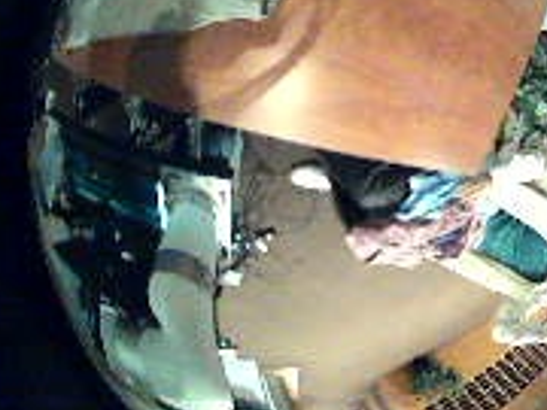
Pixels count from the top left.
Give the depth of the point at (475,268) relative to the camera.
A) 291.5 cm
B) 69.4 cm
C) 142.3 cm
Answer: B
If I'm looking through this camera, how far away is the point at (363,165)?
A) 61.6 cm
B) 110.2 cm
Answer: A
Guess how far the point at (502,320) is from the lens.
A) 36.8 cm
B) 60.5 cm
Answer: B
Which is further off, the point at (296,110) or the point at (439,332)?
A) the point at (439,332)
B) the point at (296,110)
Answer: A
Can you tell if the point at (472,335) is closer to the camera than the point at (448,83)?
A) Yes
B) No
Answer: B
